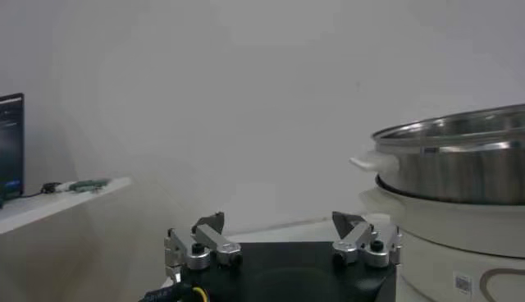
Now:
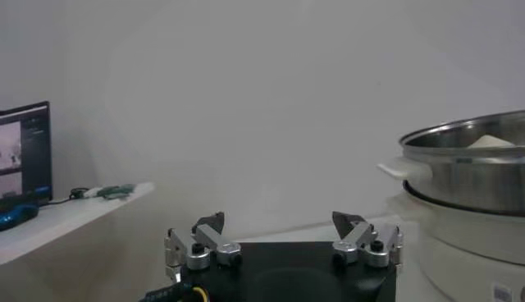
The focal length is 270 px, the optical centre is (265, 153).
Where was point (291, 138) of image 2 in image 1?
[272, 135]
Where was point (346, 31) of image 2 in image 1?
[327, 30]
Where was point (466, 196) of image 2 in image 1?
[431, 186]
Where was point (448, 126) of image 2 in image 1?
[420, 124]
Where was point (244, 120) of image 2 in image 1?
[225, 116]
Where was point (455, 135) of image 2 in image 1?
[429, 133]
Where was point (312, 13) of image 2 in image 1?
[293, 12]
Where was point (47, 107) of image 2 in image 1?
[21, 99]
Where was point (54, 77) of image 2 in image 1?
[31, 69]
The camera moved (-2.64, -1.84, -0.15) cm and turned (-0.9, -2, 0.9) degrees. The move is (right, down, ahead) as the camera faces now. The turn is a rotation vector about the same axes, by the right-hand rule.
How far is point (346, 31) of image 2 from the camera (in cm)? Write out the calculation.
Match in image 1: (327, 30)
Lens distortion: small
Corrected for the turn = (327, 30) rotated by (0.9, 2, -0.9) degrees = (335, 23)
Parallax in x = 335 − 346 = -11 px
Pixels from centre = 335 − 265 = 70 px
Depth = (focal length × move right − pixels from centre × move ahead) ÷ parallax = (270 × (-2.64) − 70 × (-0.15)) ÷ (-11) = (-712.8 − (-10.5)) ÷ (-11) = -702.3 ÷ (-11) = 63.8 cm
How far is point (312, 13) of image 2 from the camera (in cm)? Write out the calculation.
Match in image 1: (293, 12)
Lens distortion: small
Corrected for the turn = (293, 12) rotated by (0.9, 2, -0.9) degrees = (301, 5)
Parallax in x = 301 − 312 = -11 px
Pixels from centre = 301 − 265 = 36 px
Depth = (focal length × move right − pixels from centre × move ahead) ÷ parallax = (270 × (-2.64) − 36 × (-0.15)) ÷ (-11) = (-712.8 − (-5.4)) ÷ (-11) = -707.4 ÷ (-11) = 64.3 cm
